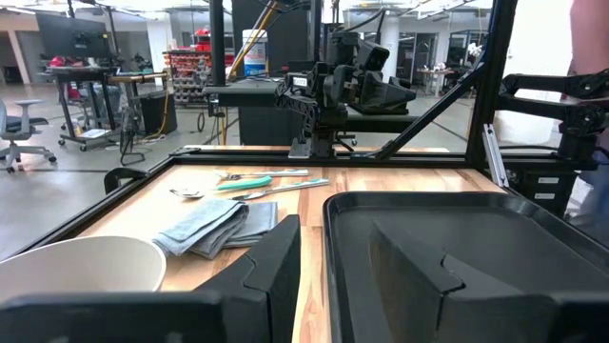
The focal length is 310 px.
Q1. distance from camera to the point at (360, 236)? [meters] Reply in plain English.
A1. Its depth is about 0.455 meters.

Q2. From where the camera stands, is the point at (542, 50) or the point at (390, 276) closer? Reply in plain English.
A2. The point at (390, 276) is closer to the camera.

Q3. For this image, determine the depth of the point at (247, 100). [meters] Reply in plain English.
A3. About 1.167 meters from the camera.

